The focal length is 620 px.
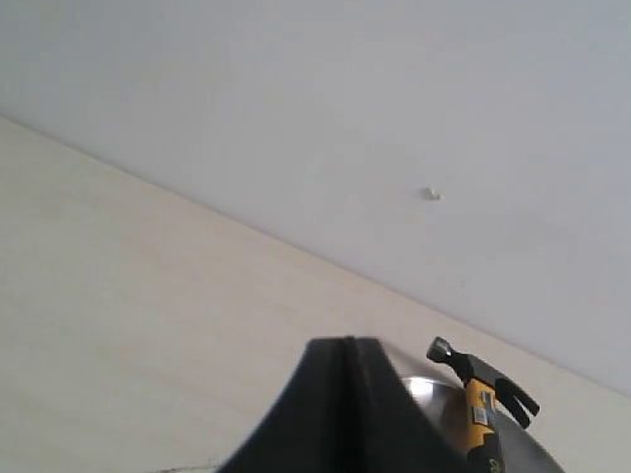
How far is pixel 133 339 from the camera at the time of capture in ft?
1.501

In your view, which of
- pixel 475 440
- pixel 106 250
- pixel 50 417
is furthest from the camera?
pixel 106 250

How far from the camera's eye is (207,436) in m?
0.408

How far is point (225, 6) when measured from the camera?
0.570m

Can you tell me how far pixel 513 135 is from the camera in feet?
1.979

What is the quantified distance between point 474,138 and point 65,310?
0.396 meters

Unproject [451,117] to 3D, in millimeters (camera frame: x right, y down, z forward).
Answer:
(132, -116, 601)

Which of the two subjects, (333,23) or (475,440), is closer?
(475,440)

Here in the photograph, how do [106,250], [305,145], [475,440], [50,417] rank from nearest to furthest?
1. [50,417]
2. [475,440]
3. [106,250]
4. [305,145]

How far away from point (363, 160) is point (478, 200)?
127 mm

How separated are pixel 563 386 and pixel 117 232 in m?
0.499

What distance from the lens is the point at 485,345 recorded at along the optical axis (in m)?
0.695

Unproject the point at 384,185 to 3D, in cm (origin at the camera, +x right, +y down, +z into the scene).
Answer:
(7.1, -5.3, 64.5)

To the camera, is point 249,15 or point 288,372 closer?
point 288,372

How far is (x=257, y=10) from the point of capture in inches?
22.38

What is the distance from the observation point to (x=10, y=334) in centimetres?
41.3

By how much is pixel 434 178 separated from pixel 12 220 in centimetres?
38.7

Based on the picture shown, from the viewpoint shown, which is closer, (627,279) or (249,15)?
(249,15)

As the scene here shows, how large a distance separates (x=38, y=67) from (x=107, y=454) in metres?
0.413

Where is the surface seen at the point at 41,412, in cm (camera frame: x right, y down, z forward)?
(-15.6, 10.0, 37.1)

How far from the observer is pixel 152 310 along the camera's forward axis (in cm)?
49.6

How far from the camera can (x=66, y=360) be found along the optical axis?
0.413m

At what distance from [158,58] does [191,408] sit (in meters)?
0.343
